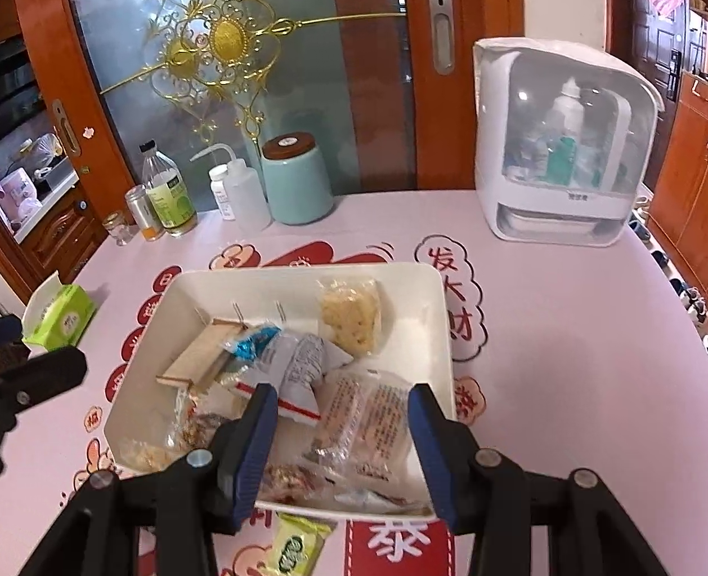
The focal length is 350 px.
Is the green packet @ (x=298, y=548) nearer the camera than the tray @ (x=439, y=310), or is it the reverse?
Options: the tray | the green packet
the green packet
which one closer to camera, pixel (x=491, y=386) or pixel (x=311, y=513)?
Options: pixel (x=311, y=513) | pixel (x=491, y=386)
pixel (x=311, y=513)
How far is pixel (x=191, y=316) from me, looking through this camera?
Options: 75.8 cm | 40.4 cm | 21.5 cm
40.4 cm
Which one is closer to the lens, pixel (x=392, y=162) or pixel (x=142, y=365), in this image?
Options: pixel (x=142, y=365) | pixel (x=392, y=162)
pixel (x=142, y=365)
